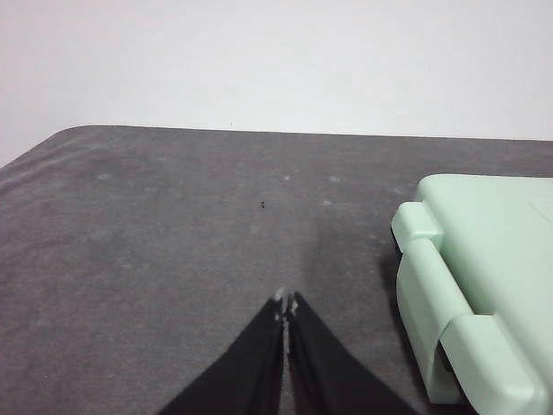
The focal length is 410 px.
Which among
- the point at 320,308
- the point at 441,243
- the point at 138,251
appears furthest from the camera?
the point at 138,251

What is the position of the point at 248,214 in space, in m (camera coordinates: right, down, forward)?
(-0.031, 0.008, 0.455)

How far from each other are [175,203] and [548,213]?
0.360m

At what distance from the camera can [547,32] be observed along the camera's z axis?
63.3cm

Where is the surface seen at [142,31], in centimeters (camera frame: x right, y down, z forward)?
(-20.5, -27.1, 63.9)

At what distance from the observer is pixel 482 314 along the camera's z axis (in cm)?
22.0

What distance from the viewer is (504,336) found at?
194 millimetres

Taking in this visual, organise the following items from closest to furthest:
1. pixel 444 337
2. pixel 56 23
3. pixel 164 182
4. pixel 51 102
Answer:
pixel 444 337, pixel 164 182, pixel 56 23, pixel 51 102

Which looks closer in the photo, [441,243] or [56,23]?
[441,243]

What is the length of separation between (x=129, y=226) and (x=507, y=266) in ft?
1.122

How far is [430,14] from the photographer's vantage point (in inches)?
24.58

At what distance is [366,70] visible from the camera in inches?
26.13

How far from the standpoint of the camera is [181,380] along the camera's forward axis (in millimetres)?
265

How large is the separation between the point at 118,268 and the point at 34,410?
0.138 metres

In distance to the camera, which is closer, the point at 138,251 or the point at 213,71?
the point at 138,251

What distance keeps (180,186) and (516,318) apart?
401 millimetres

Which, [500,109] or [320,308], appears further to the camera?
[500,109]

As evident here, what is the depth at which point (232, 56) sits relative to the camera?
2.151 ft

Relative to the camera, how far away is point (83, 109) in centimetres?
69.7

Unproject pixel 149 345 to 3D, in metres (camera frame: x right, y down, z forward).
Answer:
(-0.088, 0.096, 0.288)

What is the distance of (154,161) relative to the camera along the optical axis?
1.910 feet

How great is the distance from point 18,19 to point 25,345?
0.558 meters

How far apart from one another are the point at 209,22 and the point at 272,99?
0.494ft
